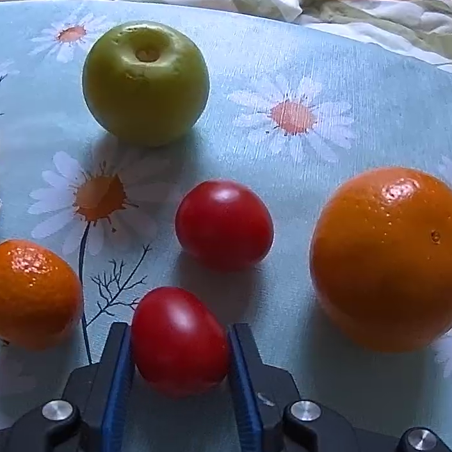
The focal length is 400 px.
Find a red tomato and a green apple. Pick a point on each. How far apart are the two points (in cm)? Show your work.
Red tomato: pixel (180, 358), depth ≈ 10.5 cm
Green apple: pixel (145, 82), depth ≈ 13.3 cm
Gap across the image ≈ 9.0 cm
Depth gap = 13.3 - 10.5 = 2.8 cm
Distance = √(gap across the image² + depth gap²) = √(9.0² + 2.8²) = 9.4 cm
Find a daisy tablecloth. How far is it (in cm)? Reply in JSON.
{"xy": [337, 76], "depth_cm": 19.1}
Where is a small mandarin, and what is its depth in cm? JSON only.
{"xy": [26, 294], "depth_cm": 10.7}
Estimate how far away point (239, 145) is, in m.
0.169
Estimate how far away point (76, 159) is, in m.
0.171
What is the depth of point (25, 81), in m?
0.201
